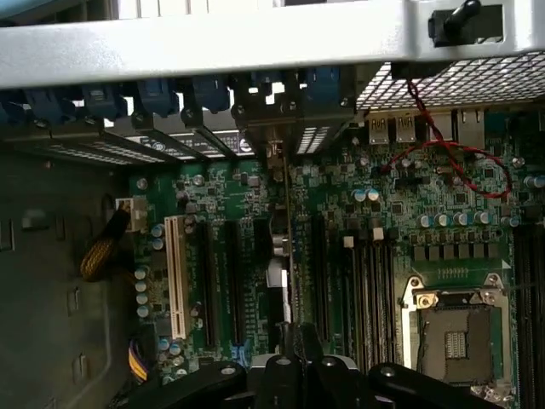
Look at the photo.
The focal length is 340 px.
camera to the empty CPU socket seen at (456, 336) distance pls

24.0cm

camera to the spot at (477, 270) distance pls

23.9cm

camera to the spot at (349, 77) distance pls

13.0cm

camera to the spot at (455, 93) distance pls

18.0cm

camera to the spot at (348, 276) distance pls

24.0cm

camera to the spot at (243, 273) distance pls

24.5cm

How far off is the spot at (477, 270) from the empty CPU socket seen at (456, 336)?

5.0cm

Depth estimate for the spot at (410, 251), please.

24.1cm

